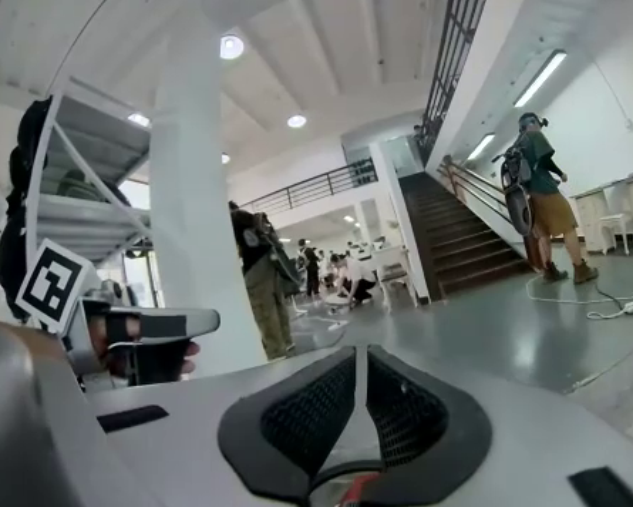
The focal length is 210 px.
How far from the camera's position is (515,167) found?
1.250 metres

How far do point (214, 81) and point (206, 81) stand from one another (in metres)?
0.069

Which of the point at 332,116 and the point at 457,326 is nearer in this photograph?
the point at 457,326

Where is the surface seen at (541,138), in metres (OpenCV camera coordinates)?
(1.798, -0.960, 1.028)

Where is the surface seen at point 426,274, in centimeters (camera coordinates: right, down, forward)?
(119.8, 23.8, 215.8)

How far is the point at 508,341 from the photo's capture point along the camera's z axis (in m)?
0.896

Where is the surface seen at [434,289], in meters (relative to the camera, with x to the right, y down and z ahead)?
(1.287, 0.415, 2.119)

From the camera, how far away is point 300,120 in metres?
5.589

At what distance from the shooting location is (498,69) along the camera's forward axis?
1339 millimetres

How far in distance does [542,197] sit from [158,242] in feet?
7.990

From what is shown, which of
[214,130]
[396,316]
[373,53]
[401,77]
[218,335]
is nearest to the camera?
[218,335]

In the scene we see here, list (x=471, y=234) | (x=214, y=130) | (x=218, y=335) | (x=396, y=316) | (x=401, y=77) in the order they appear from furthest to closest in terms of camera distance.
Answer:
(x=401, y=77), (x=471, y=234), (x=396, y=316), (x=214, y=130), (x=218, y=335)

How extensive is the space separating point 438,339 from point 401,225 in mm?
1349

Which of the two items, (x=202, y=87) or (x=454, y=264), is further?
(x=454, y=264)

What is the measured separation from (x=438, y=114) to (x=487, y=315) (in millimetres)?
4306

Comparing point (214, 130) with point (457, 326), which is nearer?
point (214, 130)

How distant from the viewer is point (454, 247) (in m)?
2.647

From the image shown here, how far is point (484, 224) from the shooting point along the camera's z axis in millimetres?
2678

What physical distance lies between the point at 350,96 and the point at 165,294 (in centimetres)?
771.3

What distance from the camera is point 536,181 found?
1.115m

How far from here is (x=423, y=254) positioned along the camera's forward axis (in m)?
2.166

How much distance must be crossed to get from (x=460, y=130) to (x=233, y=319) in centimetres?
398.1

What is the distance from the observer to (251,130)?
21.947ft
